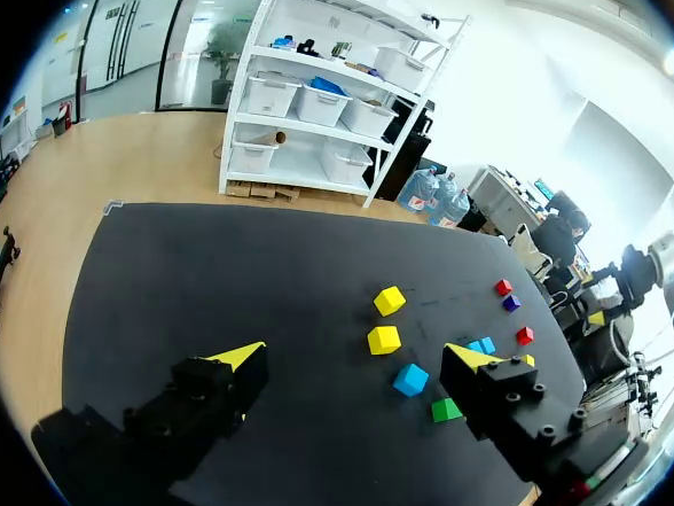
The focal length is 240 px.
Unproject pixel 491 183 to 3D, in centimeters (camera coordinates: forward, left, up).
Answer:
(238.2, -183.1, 85.8)

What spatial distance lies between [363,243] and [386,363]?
0.224 metres

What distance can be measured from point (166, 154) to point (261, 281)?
1.945m

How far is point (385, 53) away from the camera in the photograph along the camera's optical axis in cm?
110.9

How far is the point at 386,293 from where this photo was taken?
344mm

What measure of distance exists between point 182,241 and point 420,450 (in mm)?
434

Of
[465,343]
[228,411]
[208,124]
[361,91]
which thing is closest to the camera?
[228,411]

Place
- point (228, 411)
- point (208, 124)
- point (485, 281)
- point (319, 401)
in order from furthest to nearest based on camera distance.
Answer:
point (208, 124)
point (485, 281)
point (319, 401)
point (228, 411)

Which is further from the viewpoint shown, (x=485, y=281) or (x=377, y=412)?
(x=485, y=281)

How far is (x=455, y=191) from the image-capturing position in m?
1.906

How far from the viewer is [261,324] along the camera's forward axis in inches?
10.92

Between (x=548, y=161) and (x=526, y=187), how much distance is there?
772mm

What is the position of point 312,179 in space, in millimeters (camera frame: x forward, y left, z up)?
(1600, 173, 503)

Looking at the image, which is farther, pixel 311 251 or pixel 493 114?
pixel 493 114

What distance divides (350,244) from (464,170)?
2503mm

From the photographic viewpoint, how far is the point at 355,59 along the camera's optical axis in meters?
1.325

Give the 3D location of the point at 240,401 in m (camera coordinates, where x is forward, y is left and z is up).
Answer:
(0.073, 0.037, -0.055)

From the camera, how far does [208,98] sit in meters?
2.192

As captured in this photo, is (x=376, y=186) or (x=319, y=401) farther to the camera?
(x=376, y=186)

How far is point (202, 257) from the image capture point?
303 millimetres

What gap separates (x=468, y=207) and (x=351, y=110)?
4.205ft

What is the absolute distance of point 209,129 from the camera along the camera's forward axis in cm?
195.4

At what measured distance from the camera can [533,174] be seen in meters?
2.243
